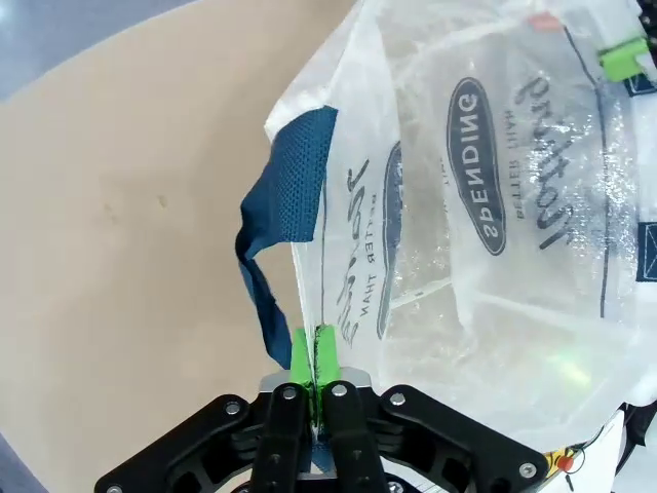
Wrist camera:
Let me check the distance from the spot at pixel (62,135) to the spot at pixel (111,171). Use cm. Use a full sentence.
The vector from the spot at pixel (62,135) to the spot at pixel (111,171) has a length of 7.5 centimetres.
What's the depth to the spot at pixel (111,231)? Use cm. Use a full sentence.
In this image, the depth of the spot at pixel (111,231) is roughly 33.4 centimetres.
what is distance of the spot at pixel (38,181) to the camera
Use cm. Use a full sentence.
The distance between the lens and the spot at pixel (38,181) is 30.3 centimetres.
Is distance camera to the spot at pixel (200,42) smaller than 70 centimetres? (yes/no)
Yes.
